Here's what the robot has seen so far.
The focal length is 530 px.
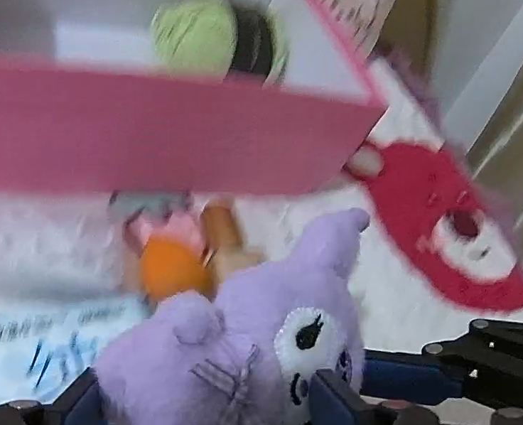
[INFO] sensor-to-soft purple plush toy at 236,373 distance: 14.2 centimetres
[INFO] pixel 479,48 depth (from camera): 97.7 centimetres
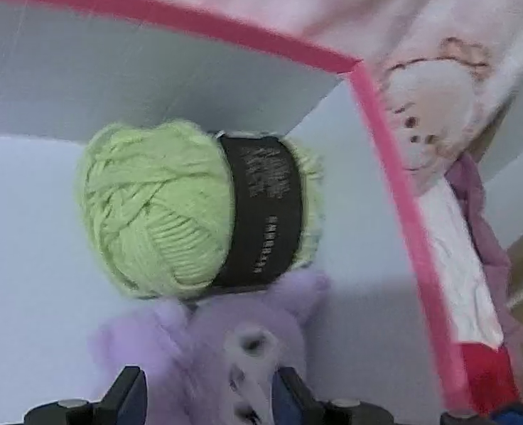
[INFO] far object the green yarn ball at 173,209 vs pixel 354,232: pixel 354,232
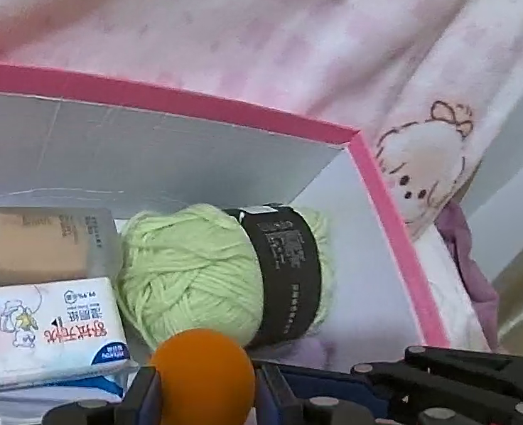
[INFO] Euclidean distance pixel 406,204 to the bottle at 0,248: 27.2 centimetres
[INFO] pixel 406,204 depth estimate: 37.3 centimetres
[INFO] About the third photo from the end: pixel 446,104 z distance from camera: 107.2 centimetres
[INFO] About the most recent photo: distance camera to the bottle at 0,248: 21.0 centimetres
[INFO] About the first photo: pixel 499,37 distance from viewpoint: 97.2 centimetres
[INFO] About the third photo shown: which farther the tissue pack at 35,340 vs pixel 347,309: pixel 347,309
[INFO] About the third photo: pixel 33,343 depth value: 20.0 centimetres
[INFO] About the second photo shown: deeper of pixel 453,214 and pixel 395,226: pixel 453,214
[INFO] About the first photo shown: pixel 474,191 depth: 55.0 centimetres
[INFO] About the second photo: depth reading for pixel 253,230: 23.4 centimetres
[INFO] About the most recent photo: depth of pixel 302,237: 27.5 centimetres
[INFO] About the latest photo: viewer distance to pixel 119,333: 22.2 centimetres
